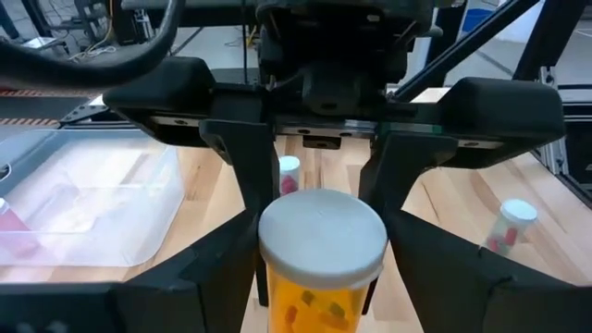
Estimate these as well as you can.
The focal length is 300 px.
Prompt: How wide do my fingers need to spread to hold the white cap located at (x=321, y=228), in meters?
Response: about 0.04 meters

